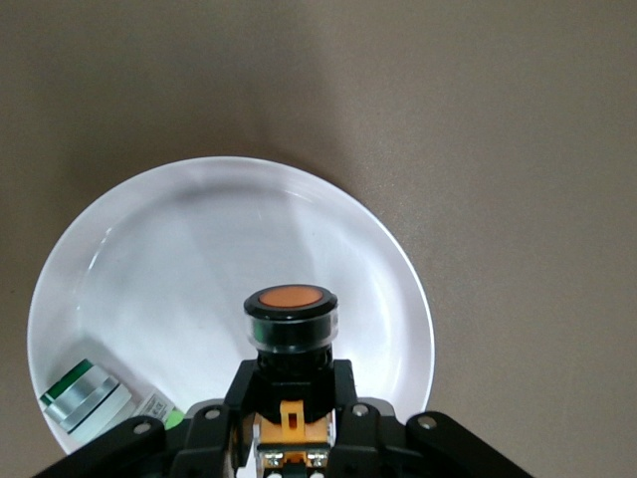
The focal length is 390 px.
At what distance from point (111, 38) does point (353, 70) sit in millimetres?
108

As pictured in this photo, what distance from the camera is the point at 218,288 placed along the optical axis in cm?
18.7

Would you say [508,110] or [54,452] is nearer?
[508,110]

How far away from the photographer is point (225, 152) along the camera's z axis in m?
0.18

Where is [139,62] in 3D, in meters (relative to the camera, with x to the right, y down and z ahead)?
(-0.081, -0.080, 0.171)

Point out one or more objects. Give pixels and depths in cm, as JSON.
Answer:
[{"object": "pale plate", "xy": [199, 240], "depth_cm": 18.2}, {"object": "orange switch", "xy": [292, 319], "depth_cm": 13.1}]

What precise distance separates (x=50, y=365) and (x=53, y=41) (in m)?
0.15

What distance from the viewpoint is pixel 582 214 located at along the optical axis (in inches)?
7.36

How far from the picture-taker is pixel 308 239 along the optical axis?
0.18 m

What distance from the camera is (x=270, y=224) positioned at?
0.596 feet

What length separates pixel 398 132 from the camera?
0.586 feet

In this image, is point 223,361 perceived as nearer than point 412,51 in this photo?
No

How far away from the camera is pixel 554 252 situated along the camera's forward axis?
0.19m

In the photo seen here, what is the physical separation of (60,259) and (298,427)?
12.7 cm

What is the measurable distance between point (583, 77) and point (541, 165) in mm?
43

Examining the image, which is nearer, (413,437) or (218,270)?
(413,437)

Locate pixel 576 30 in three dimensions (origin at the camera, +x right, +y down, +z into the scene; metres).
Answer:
(0.116, -0.095, 0.173)

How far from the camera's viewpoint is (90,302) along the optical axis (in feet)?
0.60
